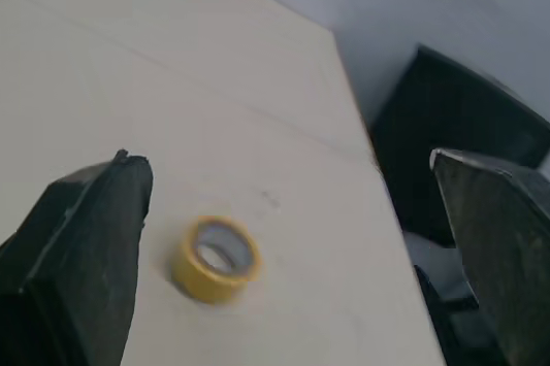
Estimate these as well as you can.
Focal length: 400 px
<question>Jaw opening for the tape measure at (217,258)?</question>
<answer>Just about 3.8 cm.</answer>
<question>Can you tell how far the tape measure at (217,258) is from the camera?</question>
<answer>The tape measure at (217,258) sits about 20.7 cm away.</answer>
